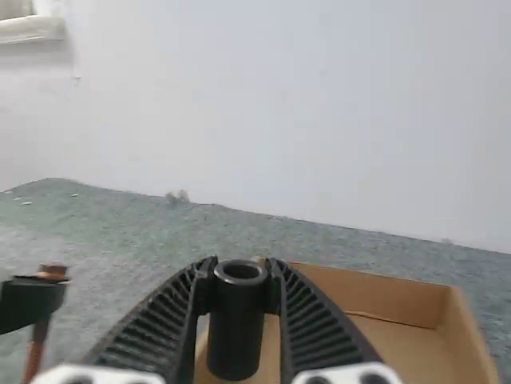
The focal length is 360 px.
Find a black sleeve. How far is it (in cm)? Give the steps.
Location: (237, 320)
Edge pixels: (210, 317), (263, 321)
Size in pixels = √((263 - 210)² + (321 - 317)²) = 53 px
Physical size ≈ 1.7 cm
Distance = focal length × physical size / size in pixels = 360 × 1.7 / 53 = 11.5 cm
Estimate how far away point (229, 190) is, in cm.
49.5
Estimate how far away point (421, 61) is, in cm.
35.5
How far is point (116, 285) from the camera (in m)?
0.328
